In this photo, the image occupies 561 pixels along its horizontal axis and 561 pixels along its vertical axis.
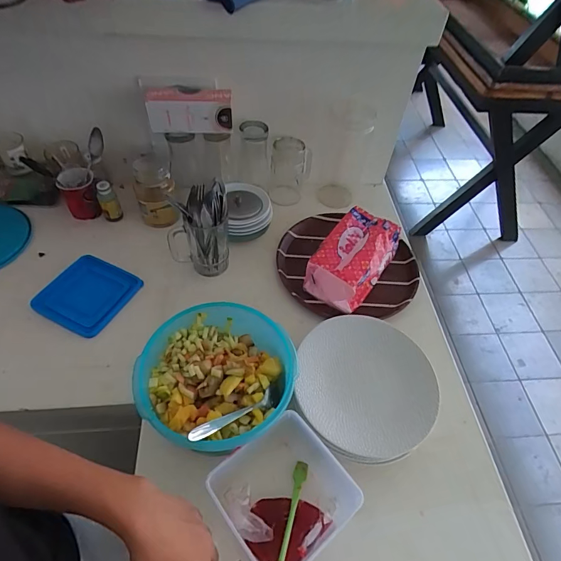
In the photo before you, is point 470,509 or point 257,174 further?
point 257,174

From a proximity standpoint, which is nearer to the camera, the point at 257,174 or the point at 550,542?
the point at 257,174

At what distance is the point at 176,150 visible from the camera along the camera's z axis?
767 mm

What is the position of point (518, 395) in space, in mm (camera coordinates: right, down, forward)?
(935, 450, 1507)

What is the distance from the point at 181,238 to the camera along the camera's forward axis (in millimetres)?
666

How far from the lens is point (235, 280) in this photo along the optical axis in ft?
2.392

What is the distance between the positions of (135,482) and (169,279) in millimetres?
415

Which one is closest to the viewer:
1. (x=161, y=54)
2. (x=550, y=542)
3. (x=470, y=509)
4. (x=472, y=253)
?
(x=470, y=509)

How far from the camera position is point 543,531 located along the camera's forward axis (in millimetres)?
1185

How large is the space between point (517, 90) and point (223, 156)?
114.6 centimetres

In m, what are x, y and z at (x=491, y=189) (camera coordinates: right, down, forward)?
(1.157, -0.500, 2.103)

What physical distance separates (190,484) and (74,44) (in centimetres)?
67.5

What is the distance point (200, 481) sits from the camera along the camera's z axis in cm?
51.3

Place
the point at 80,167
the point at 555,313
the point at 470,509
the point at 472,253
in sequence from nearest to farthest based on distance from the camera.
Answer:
the point at 470,509, the point at 80,167, the point at 555,313, the point at 472,253

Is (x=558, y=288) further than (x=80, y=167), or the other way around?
(x=558, y=288)

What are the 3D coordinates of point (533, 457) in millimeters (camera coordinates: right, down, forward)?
(887, 621, 1344)

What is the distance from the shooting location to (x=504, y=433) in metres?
1.389

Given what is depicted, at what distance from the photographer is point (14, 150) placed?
703mm

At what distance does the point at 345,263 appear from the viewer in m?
0.667

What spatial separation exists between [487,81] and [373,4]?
85.7 centimetres

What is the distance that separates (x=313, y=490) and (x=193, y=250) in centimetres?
42.7

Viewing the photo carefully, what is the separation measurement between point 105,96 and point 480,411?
1.552 m

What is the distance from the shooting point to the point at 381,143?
78.8 centimetres
